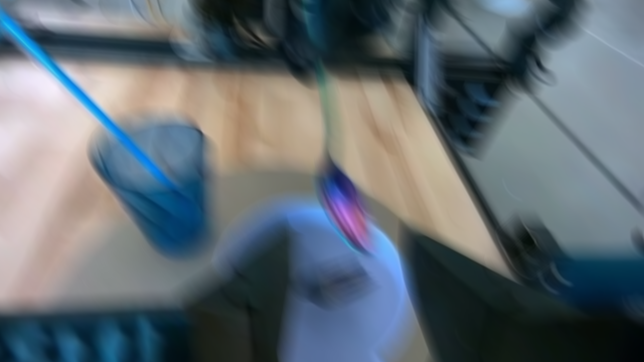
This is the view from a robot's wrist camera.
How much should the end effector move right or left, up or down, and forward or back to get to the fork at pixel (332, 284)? Left: 0.4 centimetres, down: 12.8 centimetres, forward: 14.4 centimetres
